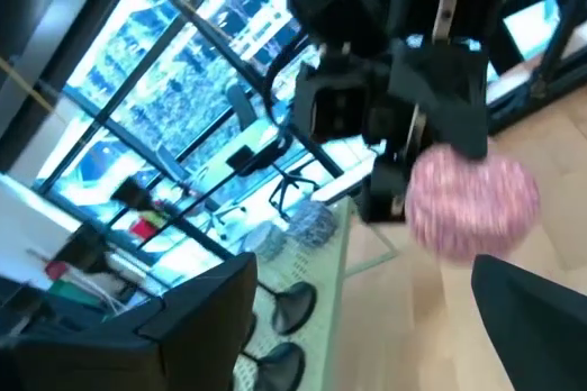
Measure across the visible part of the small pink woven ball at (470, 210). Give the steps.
True size ≈ 4.9 cm
Edge pixels: (463, 262), (478, 162)
Size in pixels = √((478 − 463)² + (262 − 162)²) = 101 px
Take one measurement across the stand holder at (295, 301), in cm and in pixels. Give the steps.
True size ≈ 5.1 cm
Edge pixels: (287, 289), (287, 334)
Size in pixels = 334 − 289 = 45 px
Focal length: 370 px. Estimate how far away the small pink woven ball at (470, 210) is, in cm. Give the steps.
Distance = focal length × true size ÷ size in pixels = 370 × 4.9 ÷ 101 = 18.0 cm
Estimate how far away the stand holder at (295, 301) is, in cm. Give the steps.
Distance = focal length × true size ÷ size in pixels = 370 × 5.1 ÷ 45 = 41.9 cm
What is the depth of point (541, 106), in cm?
59.1
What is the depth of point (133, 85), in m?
3.419
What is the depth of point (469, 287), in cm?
46.4
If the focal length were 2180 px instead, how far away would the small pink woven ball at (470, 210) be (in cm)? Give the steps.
Distance = focal length × true size ÷ size in pixels = 2180 × 4.9 ÷ 101 = 105.8 cm
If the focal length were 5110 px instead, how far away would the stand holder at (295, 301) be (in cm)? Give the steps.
Distance = focal length × true size ÷ size in pixels = 5110 × 5.1 ÷ 45 = 579.1 cm
